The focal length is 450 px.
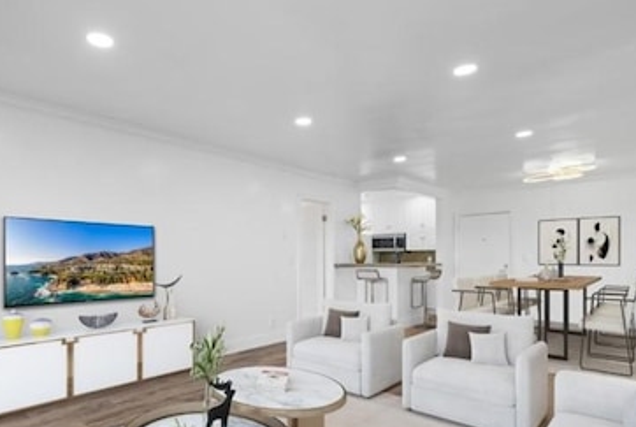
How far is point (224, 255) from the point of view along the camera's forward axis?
18.1ft

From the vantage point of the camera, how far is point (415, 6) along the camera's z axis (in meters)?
2.59

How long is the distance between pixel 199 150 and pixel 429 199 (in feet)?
18.9

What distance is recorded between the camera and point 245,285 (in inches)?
227

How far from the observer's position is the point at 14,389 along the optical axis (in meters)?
3.20

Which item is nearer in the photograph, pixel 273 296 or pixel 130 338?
pixel 130 338

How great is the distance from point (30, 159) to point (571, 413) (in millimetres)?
4436

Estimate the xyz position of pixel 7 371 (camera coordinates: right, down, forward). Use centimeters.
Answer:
(-247, 126, 318)

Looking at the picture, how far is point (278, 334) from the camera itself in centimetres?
624

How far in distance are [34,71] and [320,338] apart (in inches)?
132

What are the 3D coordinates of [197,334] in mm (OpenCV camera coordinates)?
(-1452, 1454, 5063)

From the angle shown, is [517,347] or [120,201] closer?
[517,347]

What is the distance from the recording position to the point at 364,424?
3.30m

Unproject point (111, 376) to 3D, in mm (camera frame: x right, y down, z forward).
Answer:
(-1938, 1529, 3842)

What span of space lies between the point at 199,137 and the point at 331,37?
2.58 m

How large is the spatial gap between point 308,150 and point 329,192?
5.83ft

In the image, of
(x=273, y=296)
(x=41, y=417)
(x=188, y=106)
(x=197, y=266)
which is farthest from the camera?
(x=273, y=296)

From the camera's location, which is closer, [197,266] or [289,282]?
[197,266]

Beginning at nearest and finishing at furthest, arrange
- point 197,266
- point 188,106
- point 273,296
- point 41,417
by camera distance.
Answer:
point 41,417 < point 188,106 < point 197,266 < point 273,296

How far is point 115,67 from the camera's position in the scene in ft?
10.4

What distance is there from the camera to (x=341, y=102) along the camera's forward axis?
13.3ft

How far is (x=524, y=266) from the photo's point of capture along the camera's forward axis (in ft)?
29.0

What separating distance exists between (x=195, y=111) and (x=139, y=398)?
2661 mm
